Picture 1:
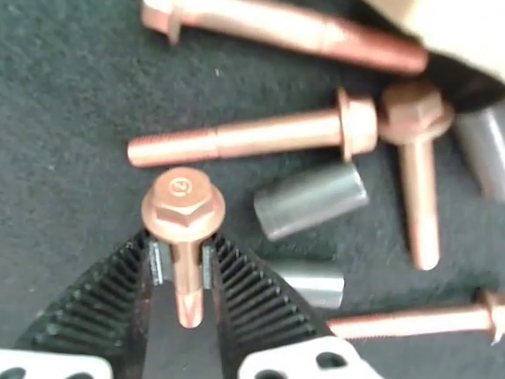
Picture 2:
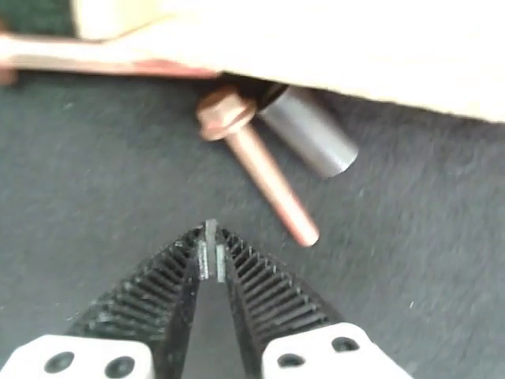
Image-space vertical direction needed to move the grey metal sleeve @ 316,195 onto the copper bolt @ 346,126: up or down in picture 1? up
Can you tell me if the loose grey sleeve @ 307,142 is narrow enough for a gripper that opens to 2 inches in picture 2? yes
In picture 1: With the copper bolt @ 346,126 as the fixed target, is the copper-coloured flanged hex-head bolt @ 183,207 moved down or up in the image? up
